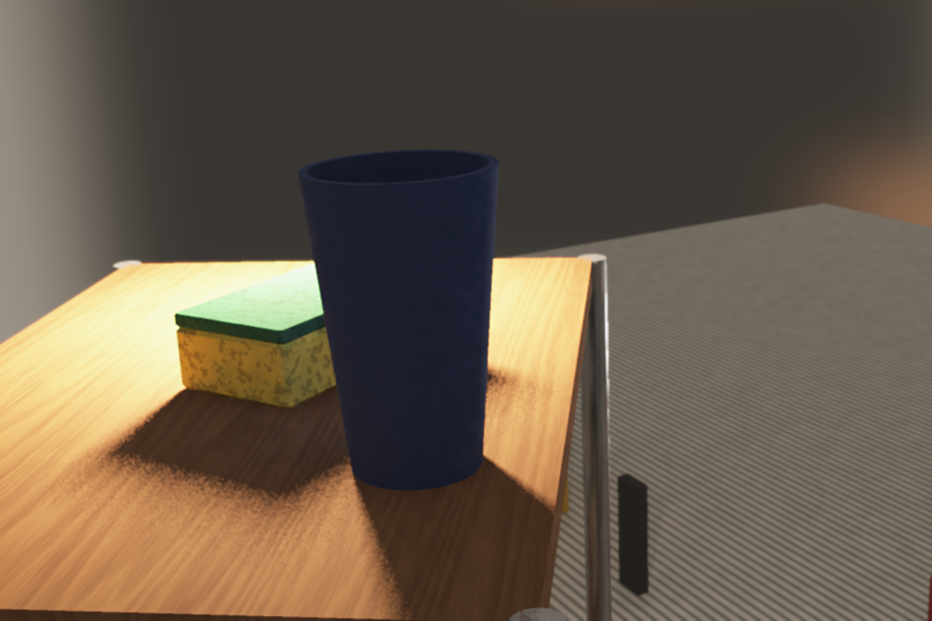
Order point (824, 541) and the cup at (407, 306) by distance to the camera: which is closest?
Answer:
The nearer one is the cup at (407, 306).
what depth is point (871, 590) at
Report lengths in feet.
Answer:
It's roughly 9.3 feet from the lens.
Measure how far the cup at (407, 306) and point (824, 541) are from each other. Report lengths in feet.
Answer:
I get 9.4 feet.
